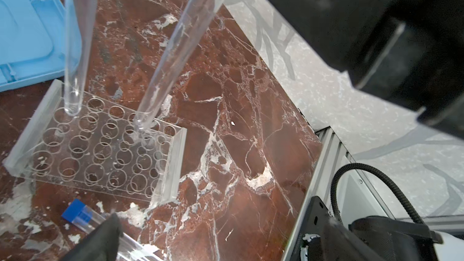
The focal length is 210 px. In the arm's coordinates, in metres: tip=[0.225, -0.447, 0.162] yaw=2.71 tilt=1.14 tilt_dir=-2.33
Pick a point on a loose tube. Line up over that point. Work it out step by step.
Loose tube: pixel (146, 259)
Going straight down, the gripper lands at: (127, 244)
Gap right in the picture ≈ 0.019 m
Gap up in the picture ≈ -0.011 m
Picture right, in the arm's axes = (cos(yaw), sin(yaw)) = (cos(2.71), sin(2.71)) = (-0.908, 0.418)
Picture up, in the arm's axes = (-sin(yaw), cos(yaw)) = (-0.418, -0.908)
Move = gap right × picture right + gap up × picture up = 0.019 × (-0.908, 0.418) + (-0.011) × (-0.418, -0.908) = (-0.013, 0.018) m
Target = tip + move = (0.225, -0.447) + (-0.013, 0.018) = (0.212, -0.429) m
Length of the move = √((-0.013)² + 0.018²) = 0.022 m
Lined up before moving (within 0.02 m)? 0.022 ≥ 0.02, so no
